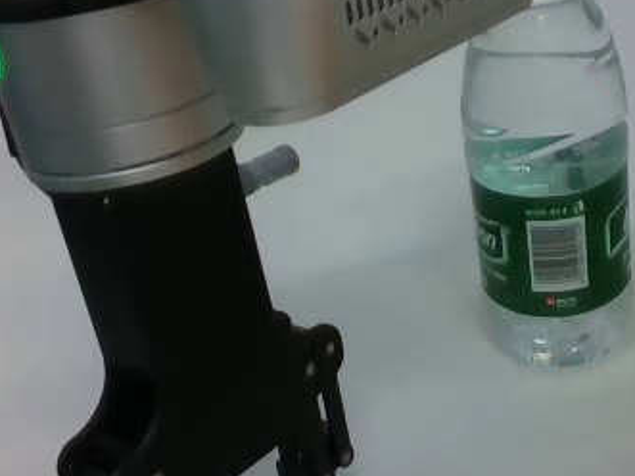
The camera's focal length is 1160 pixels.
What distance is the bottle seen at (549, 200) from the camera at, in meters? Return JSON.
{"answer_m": 0.411}
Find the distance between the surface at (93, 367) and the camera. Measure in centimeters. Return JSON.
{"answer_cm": 51.0}
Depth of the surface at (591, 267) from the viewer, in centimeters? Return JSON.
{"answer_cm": 42.5}
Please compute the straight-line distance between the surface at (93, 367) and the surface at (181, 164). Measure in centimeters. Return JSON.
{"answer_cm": 24.9}
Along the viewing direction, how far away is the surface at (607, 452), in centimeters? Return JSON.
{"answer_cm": 41.0}
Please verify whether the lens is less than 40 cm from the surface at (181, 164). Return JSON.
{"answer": true}
